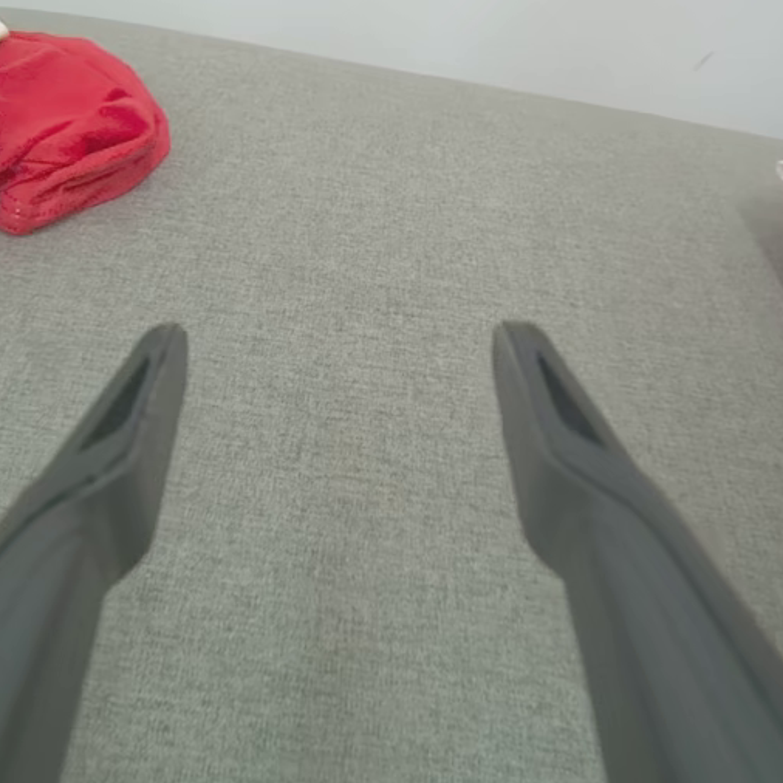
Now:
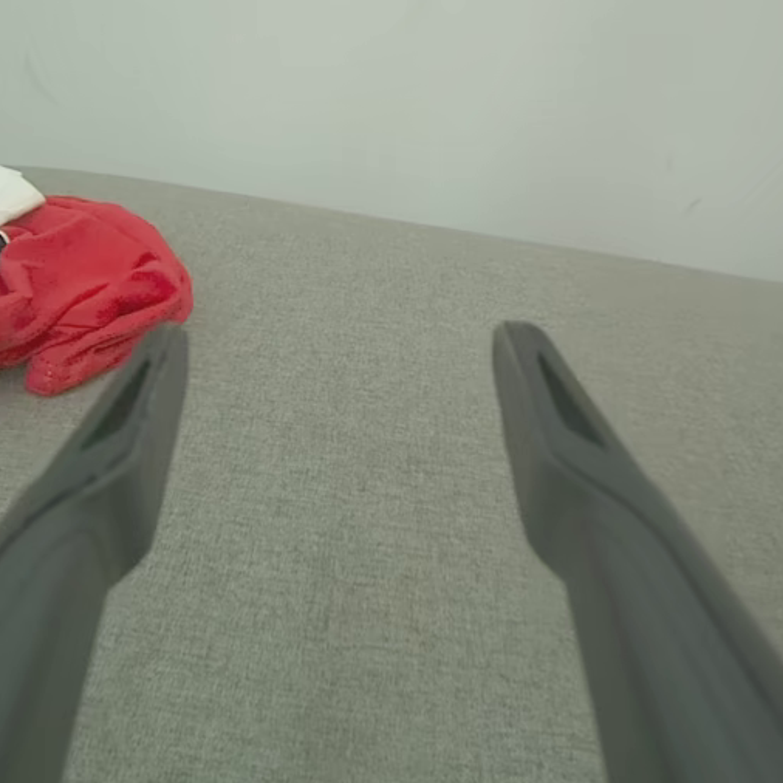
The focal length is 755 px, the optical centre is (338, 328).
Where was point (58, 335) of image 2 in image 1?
[24, 171]
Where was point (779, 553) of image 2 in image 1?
[756, 398]
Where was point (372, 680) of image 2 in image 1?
[339, 508]
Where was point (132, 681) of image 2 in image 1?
hidden
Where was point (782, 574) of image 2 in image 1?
[757, 419]
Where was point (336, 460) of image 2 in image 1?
[313, 302]
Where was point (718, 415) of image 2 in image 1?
[710, 265]
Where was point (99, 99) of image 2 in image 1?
out of view
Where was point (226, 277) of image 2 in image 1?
[206, 120]
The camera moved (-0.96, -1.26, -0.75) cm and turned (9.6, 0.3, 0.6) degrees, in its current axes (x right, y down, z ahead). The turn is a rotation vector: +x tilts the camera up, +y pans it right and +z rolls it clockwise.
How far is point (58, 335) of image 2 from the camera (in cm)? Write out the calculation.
Match in image 1: (24, 171)
Lens distortion: small
Without the rotation = (24, 171) rotated by (-9.6, -0.3, -0.6) degrees = (25, 303)
Disparity in x = 25 - 58 = -33 px
Pixels from centre = 25 - 338 = -313 px
Depth = (focal length * move right - pixels from centre * move ahead) / disparity = (755 * (-0.96) - (-313) * (-0.75)) / (-33) = (-724.8 - 234.75) / (-33) = -959.55 / (-33) = 29.1 cm
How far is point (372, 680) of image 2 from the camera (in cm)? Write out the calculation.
Match in image 1: (339, 508)
Lens distortion: small
Without the rotation = (339, 508) rotated by (-9.6, -0.3, -0.6) degrees = (338, 649)
Disparity in x = 338 - 372 = -34 px
Pixels from centre = 338 - 338 = 0 px
Depth = (focal length * move right - pixels from centre * move ahead) / disparity = (755 * (-0.96) - 0 * (-0.75)) / (-34) = (-724.8 - 0) / (-34) = -724.8 / (-34) = 21.3 cm
